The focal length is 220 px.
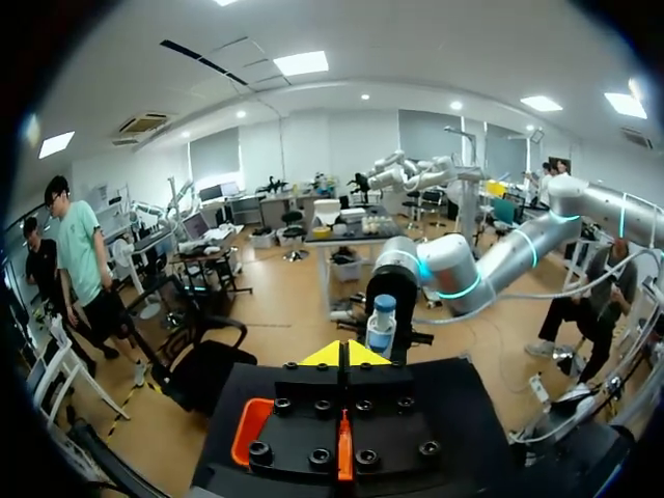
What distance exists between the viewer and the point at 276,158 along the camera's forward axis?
174.58 inches

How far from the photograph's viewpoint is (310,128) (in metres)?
4.139

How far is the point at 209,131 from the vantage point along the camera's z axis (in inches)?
146.30

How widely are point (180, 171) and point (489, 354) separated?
674.5 cm

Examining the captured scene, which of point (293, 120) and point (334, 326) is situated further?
point (293, 120)

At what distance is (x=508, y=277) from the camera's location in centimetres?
37.7

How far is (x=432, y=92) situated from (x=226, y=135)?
14.911 feet

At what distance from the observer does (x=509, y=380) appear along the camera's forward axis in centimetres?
104.1

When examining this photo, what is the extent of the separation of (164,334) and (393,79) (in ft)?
12.895

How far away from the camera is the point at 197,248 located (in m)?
1.498

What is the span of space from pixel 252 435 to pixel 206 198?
5.689 meters

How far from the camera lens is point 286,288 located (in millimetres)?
2360

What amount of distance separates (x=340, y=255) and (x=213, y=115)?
10.955 ft

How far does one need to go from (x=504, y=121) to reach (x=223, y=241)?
5944 millimetres

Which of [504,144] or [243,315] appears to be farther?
[504,144]

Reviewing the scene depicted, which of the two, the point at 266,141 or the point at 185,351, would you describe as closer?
the point at 185,351

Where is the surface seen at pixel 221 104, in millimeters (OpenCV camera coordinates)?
(-1959, -2520, 2498)

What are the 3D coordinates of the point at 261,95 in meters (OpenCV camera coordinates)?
(-1.239, -2.523, 2.531)

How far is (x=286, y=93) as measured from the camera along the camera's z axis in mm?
2659

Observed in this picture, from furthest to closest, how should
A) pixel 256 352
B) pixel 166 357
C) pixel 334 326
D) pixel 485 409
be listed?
pixel 334 326
pixel 256 352
pixel 166 357
pixel 485 409

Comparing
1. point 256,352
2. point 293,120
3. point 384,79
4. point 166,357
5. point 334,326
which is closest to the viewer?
point 166,357

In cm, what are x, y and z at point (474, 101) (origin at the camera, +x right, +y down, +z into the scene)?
(234.3, -281.4, 260.8)

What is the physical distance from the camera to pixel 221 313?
6.409 ft
